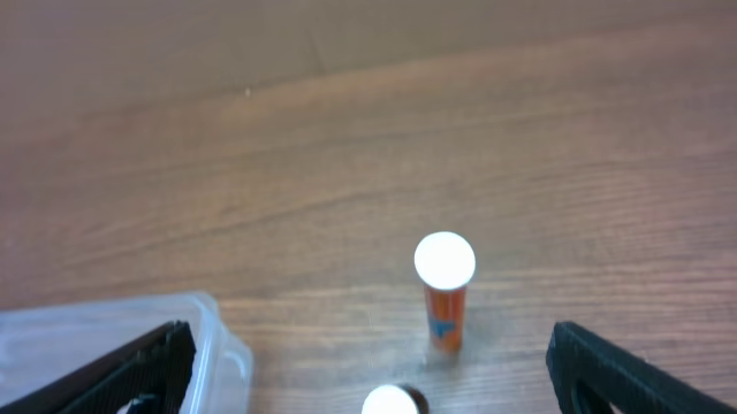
1. depth of the white cap located at [443, 253]
222 millimeters
2. need width of the white cap located at [443, 253]
35 millimeters
